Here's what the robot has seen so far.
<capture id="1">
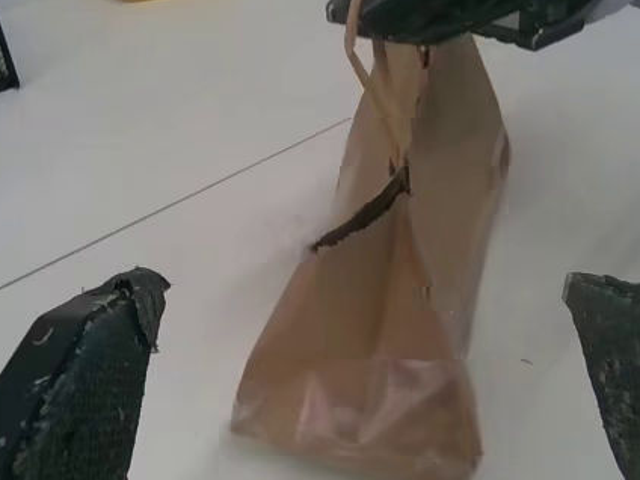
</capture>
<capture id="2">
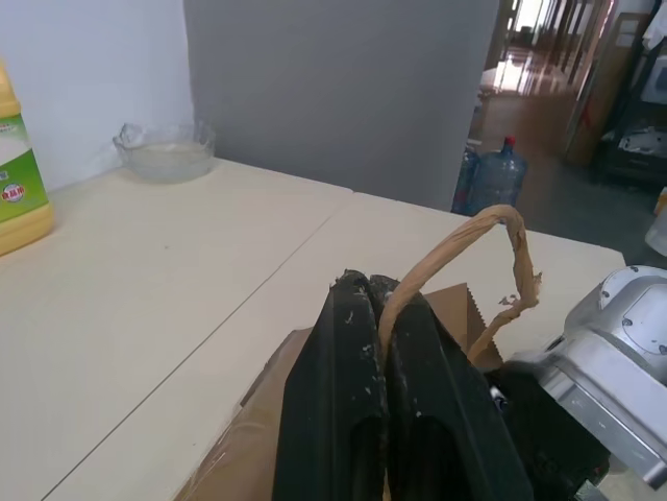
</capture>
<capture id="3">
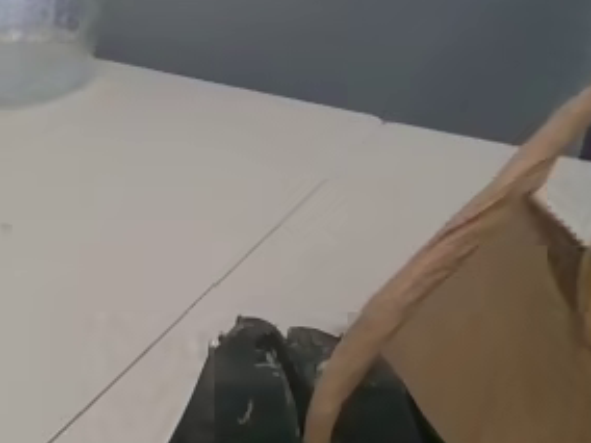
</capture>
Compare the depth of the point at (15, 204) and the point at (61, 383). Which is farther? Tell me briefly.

The point at (15, 204) sits farther back.

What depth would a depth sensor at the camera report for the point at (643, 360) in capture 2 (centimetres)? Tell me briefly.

The camera is 14.0 cm from the point at (643, 360) in capture 2.

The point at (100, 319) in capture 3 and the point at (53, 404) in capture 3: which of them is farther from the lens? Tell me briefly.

The point at (100, 319) in capture 3 is further.

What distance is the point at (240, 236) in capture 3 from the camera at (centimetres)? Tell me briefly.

About 47.8 cm from the camera.

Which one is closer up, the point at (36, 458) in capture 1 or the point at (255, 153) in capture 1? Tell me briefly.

Going with the point at (36, 458) in capture 1.

